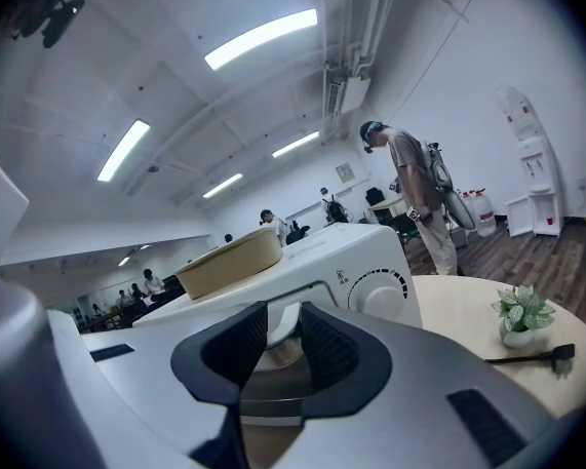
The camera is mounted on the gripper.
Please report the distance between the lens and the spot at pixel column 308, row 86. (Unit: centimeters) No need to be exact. 221
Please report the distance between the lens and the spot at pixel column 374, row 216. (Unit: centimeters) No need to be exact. 358
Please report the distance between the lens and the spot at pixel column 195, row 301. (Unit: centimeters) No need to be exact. 16
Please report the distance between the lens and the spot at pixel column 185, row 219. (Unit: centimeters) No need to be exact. 390
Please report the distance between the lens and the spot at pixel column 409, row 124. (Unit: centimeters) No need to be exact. 189
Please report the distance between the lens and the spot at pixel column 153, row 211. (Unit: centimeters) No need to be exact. 293
